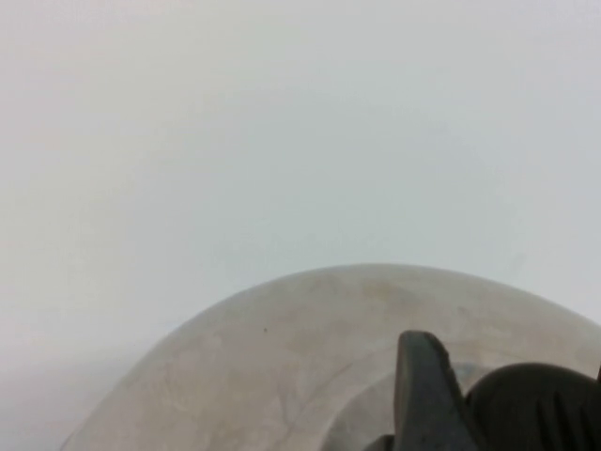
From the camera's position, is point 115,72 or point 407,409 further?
point 115,72

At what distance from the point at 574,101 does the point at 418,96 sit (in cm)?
12.8

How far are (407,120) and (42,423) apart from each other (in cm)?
33.6

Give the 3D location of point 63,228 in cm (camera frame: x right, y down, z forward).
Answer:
(-14.9, -0.3, 36.3)

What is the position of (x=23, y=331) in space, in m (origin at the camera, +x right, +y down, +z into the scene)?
(-0.181, 0.064, 0.377)

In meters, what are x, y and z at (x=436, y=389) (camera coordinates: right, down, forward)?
(0.021, 0.024, 0.088)

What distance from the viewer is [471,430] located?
7.8 cm

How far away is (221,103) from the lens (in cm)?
35.7

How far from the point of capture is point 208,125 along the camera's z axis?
360mm

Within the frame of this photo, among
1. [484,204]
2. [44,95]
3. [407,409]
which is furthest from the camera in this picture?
[484,204]

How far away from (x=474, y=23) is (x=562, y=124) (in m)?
0.112

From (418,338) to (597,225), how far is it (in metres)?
0.444

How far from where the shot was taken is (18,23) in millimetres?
314

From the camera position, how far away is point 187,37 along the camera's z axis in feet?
1.106

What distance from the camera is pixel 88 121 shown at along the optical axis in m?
0.341

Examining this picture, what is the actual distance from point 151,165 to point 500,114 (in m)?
0.249

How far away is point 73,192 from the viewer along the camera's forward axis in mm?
356

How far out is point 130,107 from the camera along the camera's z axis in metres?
0.344

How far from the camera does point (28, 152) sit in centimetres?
34.0

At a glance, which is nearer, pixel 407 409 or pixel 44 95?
pixel 407 409

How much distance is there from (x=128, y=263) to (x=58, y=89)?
0.385 ft

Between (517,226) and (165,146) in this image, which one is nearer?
(165,146)

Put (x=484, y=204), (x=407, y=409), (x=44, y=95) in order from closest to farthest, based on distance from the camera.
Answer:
(x=407, y=409), (x=44, y=95), (x=484, y=204)
